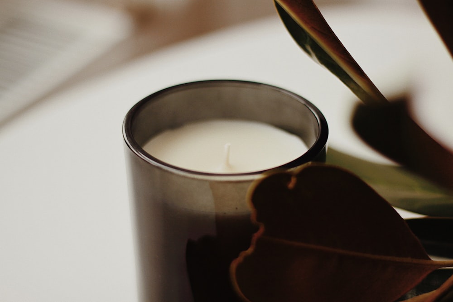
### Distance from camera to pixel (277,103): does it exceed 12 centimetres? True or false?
true

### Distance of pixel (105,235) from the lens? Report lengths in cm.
35.1 centimetres

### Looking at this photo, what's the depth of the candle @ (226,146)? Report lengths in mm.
279 millimetres

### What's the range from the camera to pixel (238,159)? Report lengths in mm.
288 millimetres

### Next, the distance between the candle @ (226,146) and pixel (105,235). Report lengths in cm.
10.0 centimetres

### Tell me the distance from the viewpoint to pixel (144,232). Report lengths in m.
0.255 metres

